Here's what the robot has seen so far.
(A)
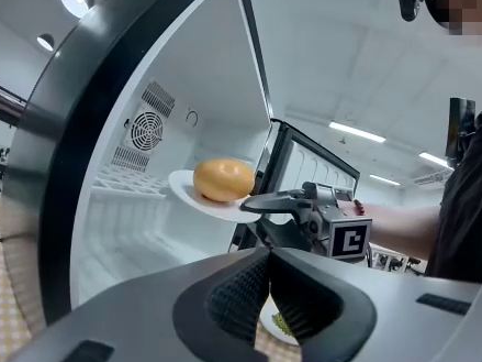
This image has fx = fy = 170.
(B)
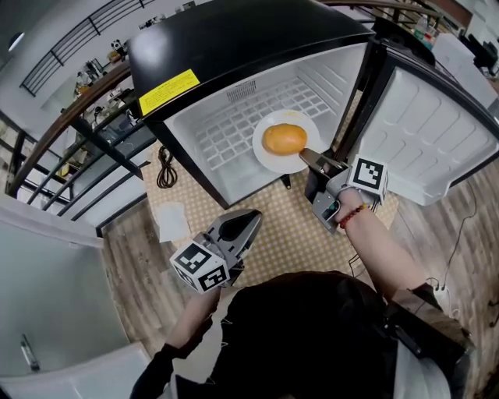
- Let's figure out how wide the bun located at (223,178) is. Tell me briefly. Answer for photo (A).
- Around 3.5 inches across.
